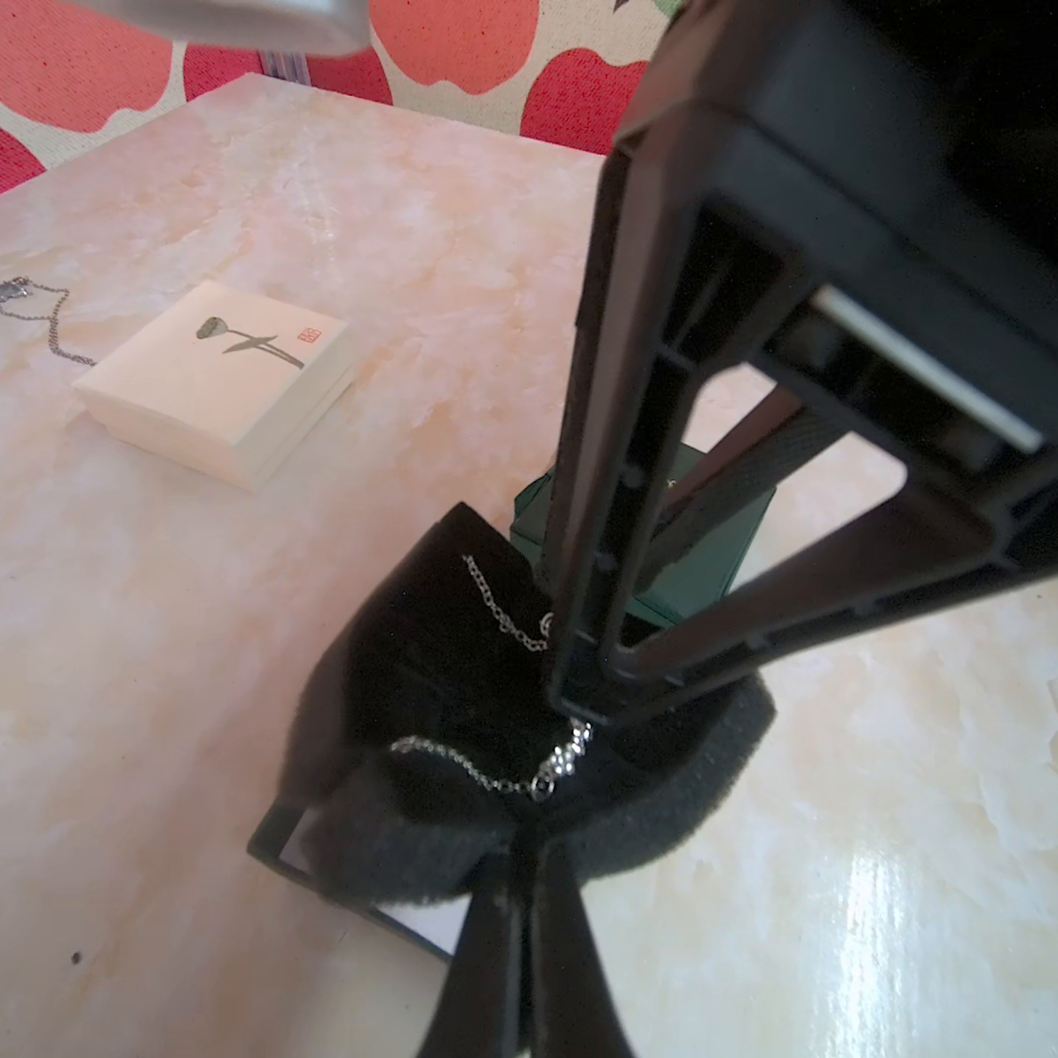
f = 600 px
Could a parallel gripper set to 20 centimetres close around the cream cardboard box at column 219, row 386?
a) No
b) Yes
b
Looking at this photo, what's the depth of the cream cardboard box at column 219, row 386?
a) 9.0 centimetres
b) 15.5 centimetres
c) 26.7 centimetres
c
